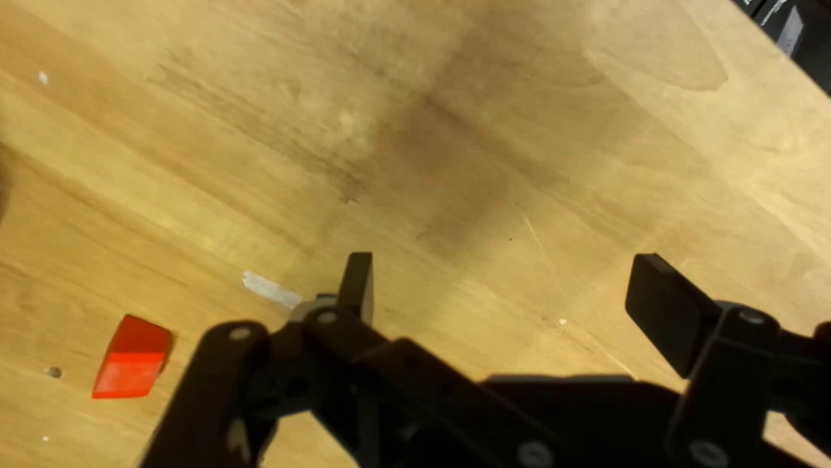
Any idea how wide the orange block is, in m? A rough figure will do. Answer in JSON. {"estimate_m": 0.03}
Looking at this photo, what's the depth of the orange block, in m? A rough figure will do. Answer in JSON. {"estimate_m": 0.30}
Quick one: depth of the white strip at (261, 285), in m? A rough figure will do. Answer in JSON. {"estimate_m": 0.32}
